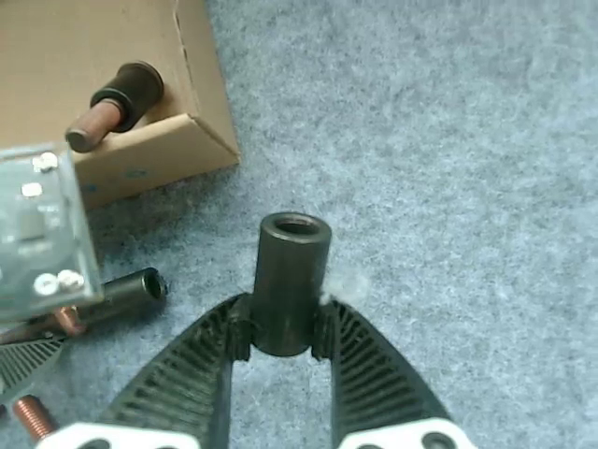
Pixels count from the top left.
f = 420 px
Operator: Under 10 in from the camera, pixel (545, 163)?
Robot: yes
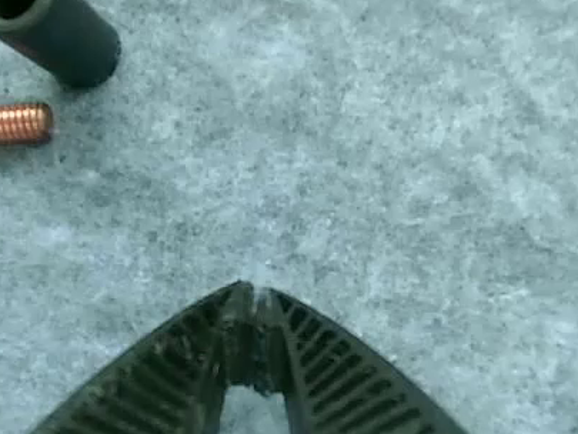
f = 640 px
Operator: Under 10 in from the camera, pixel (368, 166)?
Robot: yes
